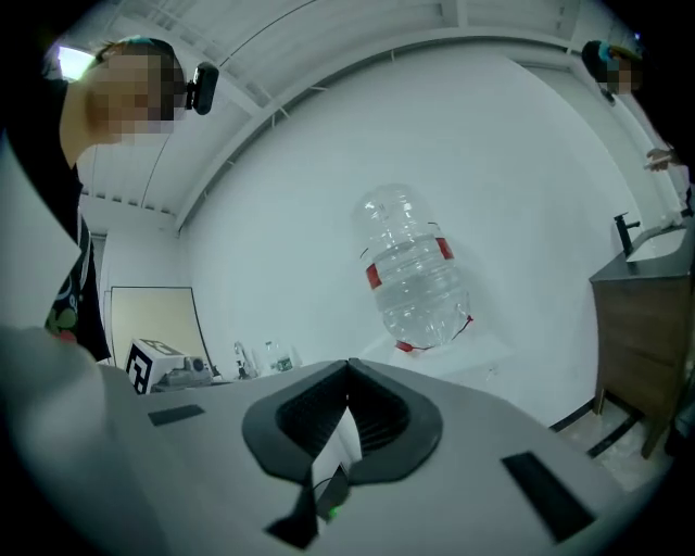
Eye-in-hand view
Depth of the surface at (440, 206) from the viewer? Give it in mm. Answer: About 607 mm
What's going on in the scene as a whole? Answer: A dark gripper points into a bright, white-walled room where a big clear water jug stands upright near the wall. A person wearing a head-mounted device is at the left, and another person is at the upper right near a wooden cabinet with a sink and black faucet. Smaller items, including a white box-like object with a black-and-white pattern, sit at the lower left.
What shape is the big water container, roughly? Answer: Roughly cylindrical, with a rounded top
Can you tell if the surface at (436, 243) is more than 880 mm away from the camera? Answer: No
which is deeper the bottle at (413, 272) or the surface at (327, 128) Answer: The surface at (327, 128)
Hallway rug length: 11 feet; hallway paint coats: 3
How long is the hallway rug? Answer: 11 feet
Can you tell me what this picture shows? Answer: It's a fisheye view from a gripper camera of a white room with a large clear water jug against the wall and a person on either side.
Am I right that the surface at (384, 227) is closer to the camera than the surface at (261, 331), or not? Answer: Yes
